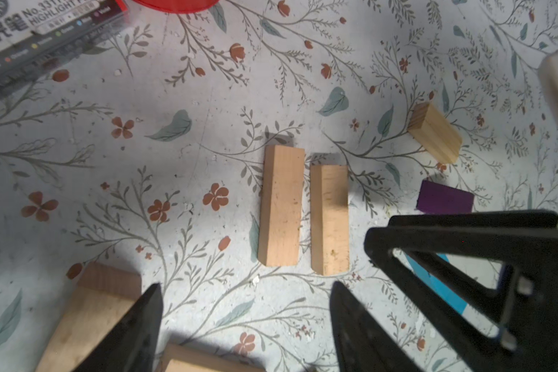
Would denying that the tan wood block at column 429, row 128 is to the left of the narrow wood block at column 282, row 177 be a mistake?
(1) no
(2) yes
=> (1) no
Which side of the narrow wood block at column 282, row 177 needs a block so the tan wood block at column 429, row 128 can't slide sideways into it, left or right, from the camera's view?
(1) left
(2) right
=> (2) right
